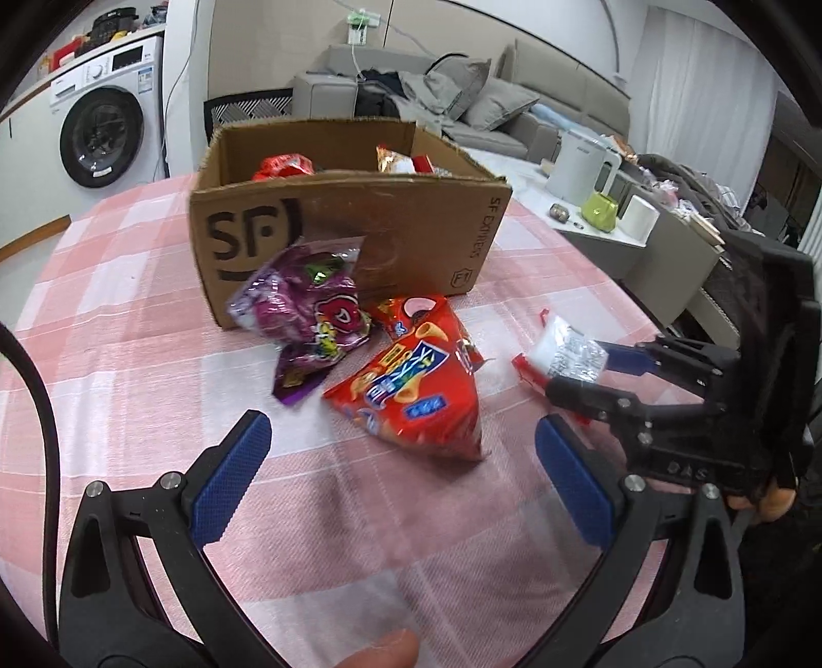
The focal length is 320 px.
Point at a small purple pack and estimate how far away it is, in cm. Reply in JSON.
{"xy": [301, 302], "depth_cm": 19.0}
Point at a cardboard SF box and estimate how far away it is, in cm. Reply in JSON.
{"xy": [429, 228], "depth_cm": 22.7}
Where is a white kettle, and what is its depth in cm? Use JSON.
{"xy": [583, 154], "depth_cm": 94.4}
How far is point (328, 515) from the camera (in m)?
0.15
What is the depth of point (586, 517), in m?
0.06
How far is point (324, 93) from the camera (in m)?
1.29
